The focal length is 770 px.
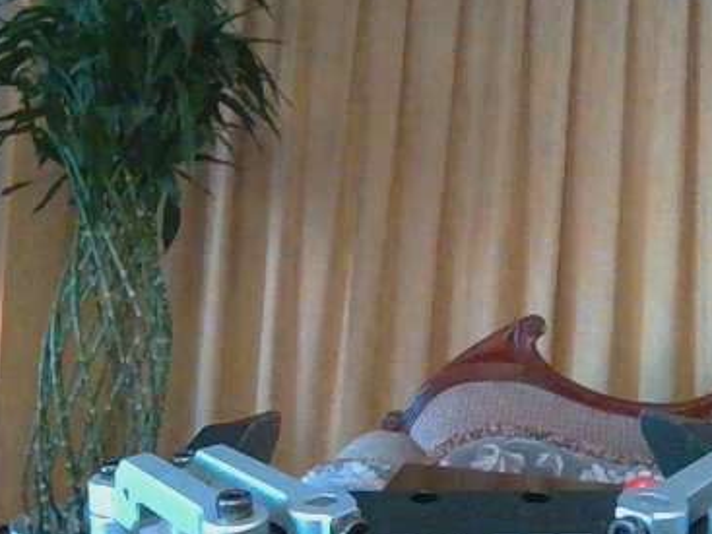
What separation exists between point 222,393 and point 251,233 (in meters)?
0.523

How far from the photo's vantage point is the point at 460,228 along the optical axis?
2.389 metres

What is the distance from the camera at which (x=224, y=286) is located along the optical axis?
2.543m

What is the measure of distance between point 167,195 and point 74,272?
29.3 cm

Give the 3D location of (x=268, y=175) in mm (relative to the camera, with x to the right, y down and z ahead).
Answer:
(-282, -300, 2533)

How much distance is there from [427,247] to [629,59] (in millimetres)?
854

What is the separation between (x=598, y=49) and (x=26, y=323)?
82.60 inches

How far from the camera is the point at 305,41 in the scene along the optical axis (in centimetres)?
251.4

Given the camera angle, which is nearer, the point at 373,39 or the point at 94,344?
the point at 94,344

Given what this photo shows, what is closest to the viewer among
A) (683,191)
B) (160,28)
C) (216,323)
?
(160,28)

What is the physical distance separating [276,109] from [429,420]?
1.205 meters

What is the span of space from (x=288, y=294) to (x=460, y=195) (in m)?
0.639

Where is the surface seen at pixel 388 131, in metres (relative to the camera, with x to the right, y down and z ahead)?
(0.108, -0.437, 2.443)

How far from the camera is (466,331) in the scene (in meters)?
2.368

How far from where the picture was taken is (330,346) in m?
2.486

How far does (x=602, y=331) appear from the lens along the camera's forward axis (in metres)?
2.257

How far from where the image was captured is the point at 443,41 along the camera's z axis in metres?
2.411

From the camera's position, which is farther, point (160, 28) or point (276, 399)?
point (276, 399)

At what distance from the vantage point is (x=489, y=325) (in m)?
2.315

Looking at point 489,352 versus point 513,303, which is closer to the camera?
point 489,352

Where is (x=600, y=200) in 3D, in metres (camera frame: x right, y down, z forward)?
(0.747, -0.202, 2.273)

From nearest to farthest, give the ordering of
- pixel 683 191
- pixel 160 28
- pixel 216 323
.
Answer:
pixel 160 28 → pixel 683 191 → pixel 216 323

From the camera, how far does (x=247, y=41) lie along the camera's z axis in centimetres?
194.6
